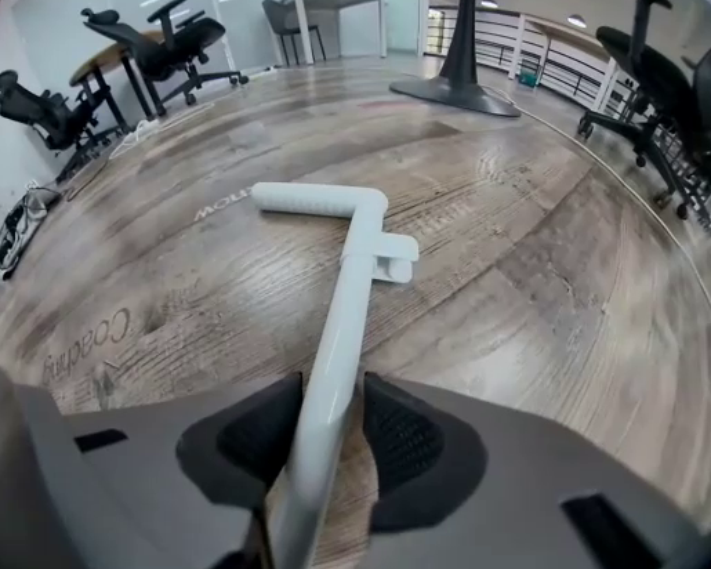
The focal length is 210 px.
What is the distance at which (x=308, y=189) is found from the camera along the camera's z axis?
15.7 cm

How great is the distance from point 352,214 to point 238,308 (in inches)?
4.41

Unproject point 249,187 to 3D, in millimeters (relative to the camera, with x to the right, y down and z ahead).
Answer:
(-119, -110, 204)

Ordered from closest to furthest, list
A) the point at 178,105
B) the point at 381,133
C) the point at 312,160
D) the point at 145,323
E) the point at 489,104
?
the point at 145,323 < the point at 312,160 < the point at 381,133 < the point at 489,104 < the point at 178,105

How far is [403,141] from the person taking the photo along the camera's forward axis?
0.855ft

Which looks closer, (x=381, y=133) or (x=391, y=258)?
(x=391, y=258)

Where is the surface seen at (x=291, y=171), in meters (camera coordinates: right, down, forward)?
(-0.073, -0.132, 0.217)

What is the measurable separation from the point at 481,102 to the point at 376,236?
603mm

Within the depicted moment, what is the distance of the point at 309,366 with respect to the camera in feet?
0.376

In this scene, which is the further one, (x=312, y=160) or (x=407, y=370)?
(x=312, y=160)

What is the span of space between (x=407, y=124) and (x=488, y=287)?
0.317 metres

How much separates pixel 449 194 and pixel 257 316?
209 mm

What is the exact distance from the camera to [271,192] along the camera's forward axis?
6.33 inches

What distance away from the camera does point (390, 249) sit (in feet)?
0.448

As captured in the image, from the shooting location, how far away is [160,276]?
5.64 inches

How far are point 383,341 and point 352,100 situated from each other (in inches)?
21.62

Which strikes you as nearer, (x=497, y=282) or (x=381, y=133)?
(x=497, y=282)

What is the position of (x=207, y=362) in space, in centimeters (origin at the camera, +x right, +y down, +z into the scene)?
(-9.4, 5.2, 11.2)

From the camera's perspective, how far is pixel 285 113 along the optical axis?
1.159 ft

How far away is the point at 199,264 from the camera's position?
15.0cm

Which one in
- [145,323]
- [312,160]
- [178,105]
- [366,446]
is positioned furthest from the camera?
[178,105]

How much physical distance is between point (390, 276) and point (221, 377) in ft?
0.408

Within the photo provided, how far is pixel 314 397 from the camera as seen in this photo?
9.1 cm
